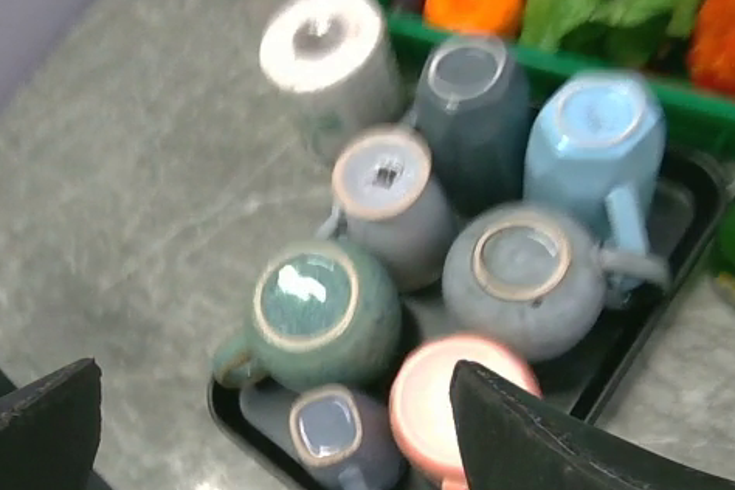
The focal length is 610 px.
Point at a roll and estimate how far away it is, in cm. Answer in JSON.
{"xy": [324, 55], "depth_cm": 45.9}
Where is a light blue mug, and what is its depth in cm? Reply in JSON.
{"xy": [600, 132], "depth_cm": 34.3}
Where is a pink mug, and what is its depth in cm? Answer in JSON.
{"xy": [420, 411], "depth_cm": 33.9}
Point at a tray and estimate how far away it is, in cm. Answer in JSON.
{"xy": [580, 380], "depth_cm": 40.0}
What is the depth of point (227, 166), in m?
0.578
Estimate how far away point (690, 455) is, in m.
0.364
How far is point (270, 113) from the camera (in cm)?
58.4
